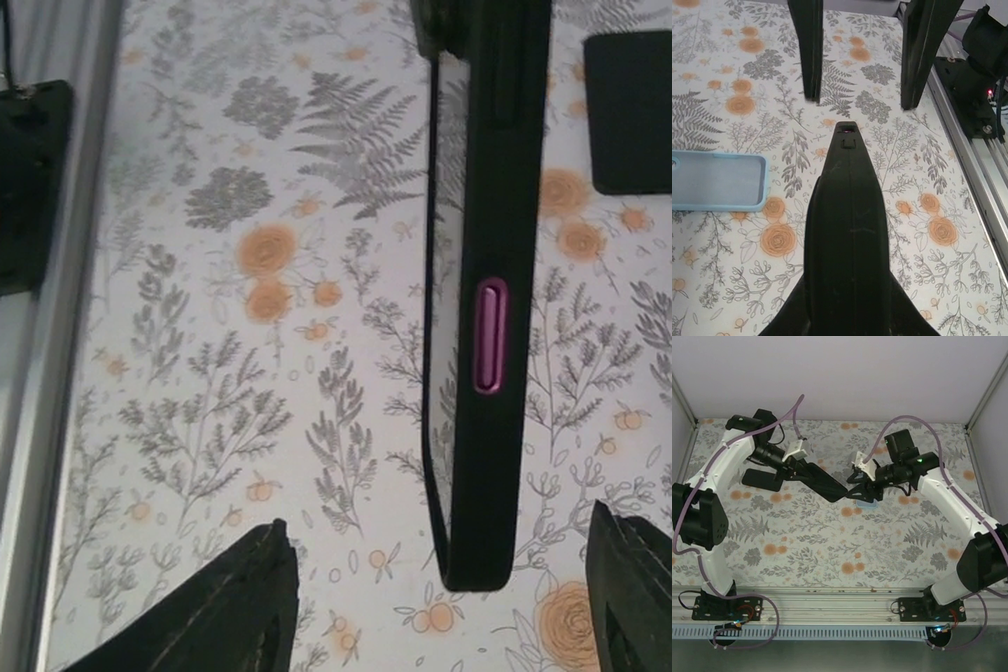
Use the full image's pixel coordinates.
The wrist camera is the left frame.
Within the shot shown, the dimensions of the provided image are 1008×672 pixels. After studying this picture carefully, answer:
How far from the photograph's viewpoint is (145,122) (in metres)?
0.506

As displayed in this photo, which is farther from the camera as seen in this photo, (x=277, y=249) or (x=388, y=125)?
(x=388, y=125)

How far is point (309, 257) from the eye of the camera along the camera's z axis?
40.5 centimetres

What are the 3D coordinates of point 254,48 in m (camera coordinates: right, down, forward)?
(-0.066, -0.240, 0.520)

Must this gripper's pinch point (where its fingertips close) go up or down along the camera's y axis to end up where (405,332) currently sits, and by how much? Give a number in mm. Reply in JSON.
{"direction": "up", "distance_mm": 37}

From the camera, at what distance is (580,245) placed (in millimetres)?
357

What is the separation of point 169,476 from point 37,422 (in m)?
0.097

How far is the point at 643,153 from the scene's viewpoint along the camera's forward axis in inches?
14.48

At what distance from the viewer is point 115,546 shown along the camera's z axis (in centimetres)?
34.7

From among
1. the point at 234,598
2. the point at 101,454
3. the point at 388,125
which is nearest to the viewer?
the point at 234,598

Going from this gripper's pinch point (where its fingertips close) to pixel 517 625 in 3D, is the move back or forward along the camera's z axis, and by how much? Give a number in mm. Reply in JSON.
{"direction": "forward", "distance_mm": 180}

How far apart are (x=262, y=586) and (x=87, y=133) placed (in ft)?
1.650

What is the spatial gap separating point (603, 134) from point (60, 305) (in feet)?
1.252

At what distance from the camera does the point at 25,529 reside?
36.4cm

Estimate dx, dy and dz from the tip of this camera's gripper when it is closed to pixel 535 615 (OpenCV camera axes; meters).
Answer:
(0.076, 0.099, 0.179)

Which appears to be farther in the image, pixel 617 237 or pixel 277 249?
pixel 277 249

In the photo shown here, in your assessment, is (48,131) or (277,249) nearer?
(277,249)

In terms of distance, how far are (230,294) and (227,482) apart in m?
0.123

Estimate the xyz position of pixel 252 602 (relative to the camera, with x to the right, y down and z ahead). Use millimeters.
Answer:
(-10, 35, 81)

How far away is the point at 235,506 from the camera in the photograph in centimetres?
33.9

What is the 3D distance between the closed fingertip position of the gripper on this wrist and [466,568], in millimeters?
15

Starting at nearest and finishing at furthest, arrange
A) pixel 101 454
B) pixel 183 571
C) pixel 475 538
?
pixel 475 538
pixel 183 571
pixel 101 454

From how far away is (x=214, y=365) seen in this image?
15.16 inches

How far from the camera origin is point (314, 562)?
0.313 meters

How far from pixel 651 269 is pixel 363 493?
0.705ft

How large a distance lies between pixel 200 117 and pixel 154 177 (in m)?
0.062

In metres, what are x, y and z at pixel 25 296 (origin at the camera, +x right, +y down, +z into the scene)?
(-0.205, -0.027, 0.445)
